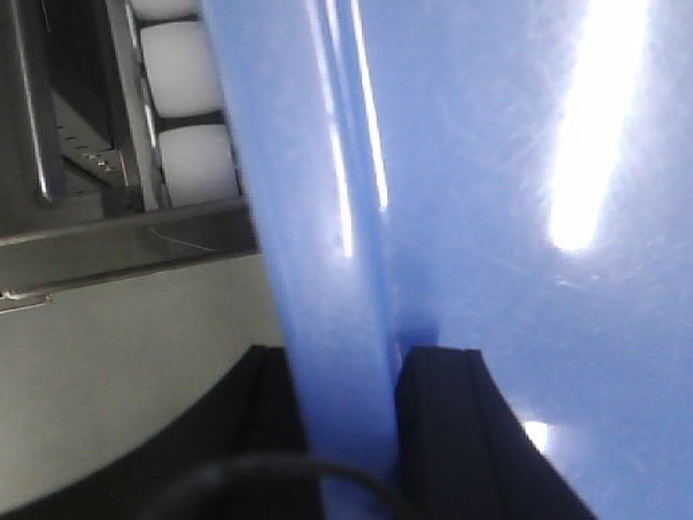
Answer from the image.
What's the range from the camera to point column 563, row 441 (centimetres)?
I'd say 15 centimetres.
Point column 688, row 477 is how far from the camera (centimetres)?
Close to 16 centimetres.
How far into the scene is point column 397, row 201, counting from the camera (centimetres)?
About 13 centimetres from the camera.
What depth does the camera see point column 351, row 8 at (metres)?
Maybe 0.11 metres.
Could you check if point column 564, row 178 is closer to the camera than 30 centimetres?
Yes
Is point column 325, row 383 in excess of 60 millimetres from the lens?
Yes
